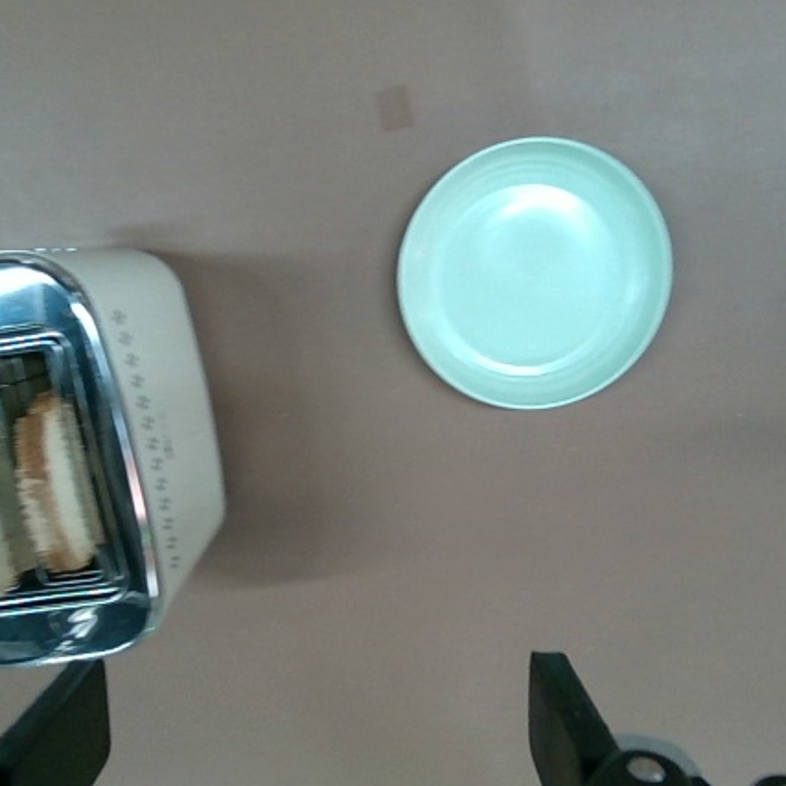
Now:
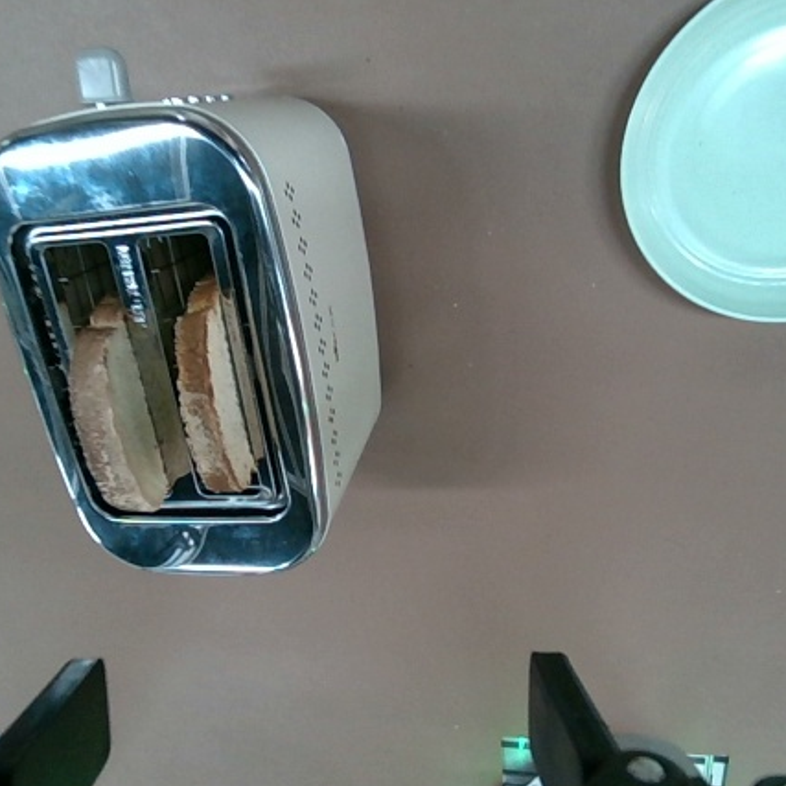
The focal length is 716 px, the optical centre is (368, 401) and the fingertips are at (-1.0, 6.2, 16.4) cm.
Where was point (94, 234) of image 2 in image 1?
out of view
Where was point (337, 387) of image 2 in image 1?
[172, 480]
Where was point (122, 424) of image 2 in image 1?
out of view
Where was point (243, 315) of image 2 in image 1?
[79, 417]
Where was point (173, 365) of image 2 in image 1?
[15, 458]
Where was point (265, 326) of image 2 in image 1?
[101, 427]
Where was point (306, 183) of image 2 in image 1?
[138, 311]
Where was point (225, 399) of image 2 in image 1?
[62, 487]
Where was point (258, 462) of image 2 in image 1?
[97, 547]
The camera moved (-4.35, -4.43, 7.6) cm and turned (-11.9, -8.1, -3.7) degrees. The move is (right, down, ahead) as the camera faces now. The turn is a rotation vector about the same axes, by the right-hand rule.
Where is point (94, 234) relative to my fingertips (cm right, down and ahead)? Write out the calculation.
Same point in image 1: out of view, so can't triangulate
Depth by eye: about 33.2 cm
Right of the camera = (x - centre x) * depth / focal length = (94 - 368) * 33.2 / 716 = -12.7 cm
Down from the camera = (y - centre y) * depth / focal length = (234 - 401) * 33.2 / 716 = -7.7 cm
Offset = (right, down, depth) - fingertips = (-12.7, -7.7, 33.2) - (-1.0, 6.2, 16.4) = (-11.7, -13.9, 16.8) cm
Between the fingers? no
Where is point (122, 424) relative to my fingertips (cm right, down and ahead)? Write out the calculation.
Same point in image 1: out of view, so can't triangulate
Depth by eye: about 33.6 cm
Right of the camera = (x - centre x) * depth / focal length = (122 - 368) * 33.6 / 716 = -11.5 cm
Down from the camera = (y - centre y) * depth / focal length = (424 - 401) * 33.6 / 716 = 1.1 cm
Offset = (right, down, depth) - fingertips = (-11.5, 1.1, 33.6) - (-1.0, 6.2, 16.4) = (-10.5, -5.1, 17.2) cm
Between the fingers? no
